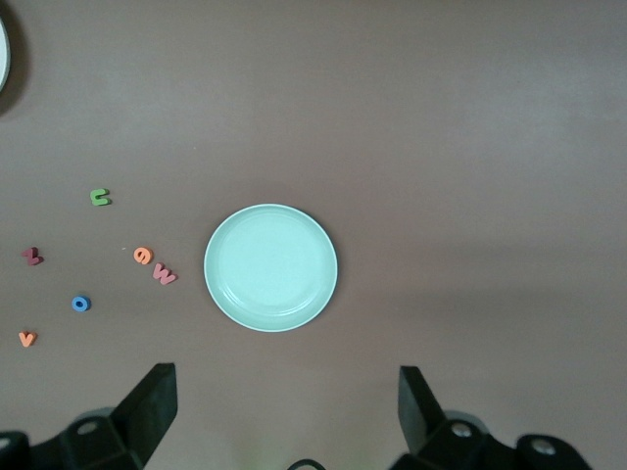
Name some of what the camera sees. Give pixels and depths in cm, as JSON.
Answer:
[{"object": "empty green plate", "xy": [271, 267], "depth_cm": 58.4}]

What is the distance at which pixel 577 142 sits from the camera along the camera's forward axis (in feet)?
1.78

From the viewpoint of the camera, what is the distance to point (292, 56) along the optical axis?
0.53m

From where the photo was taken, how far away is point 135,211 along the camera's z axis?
576 millimetres

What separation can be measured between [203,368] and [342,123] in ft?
1.48

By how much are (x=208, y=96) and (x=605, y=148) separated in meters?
0.58

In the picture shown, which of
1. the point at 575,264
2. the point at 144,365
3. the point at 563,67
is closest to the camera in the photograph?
the point at 563,67

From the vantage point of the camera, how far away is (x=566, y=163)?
0.55 metres

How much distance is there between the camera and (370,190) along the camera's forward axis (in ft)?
1.85

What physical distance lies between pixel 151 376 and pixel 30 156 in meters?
0.59

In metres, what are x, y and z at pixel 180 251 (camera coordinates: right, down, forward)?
(-0.210, 0.023, 0.587)

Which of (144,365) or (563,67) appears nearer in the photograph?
(563,67)

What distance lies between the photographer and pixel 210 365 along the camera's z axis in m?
0.63

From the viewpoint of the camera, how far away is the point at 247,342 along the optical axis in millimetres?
616

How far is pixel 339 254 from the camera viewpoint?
1.914 ft

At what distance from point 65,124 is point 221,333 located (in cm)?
39.2

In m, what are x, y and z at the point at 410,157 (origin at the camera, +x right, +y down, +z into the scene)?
(0.138, -0.116, 0.552)

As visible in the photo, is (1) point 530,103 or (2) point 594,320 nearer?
(1) point 530,103
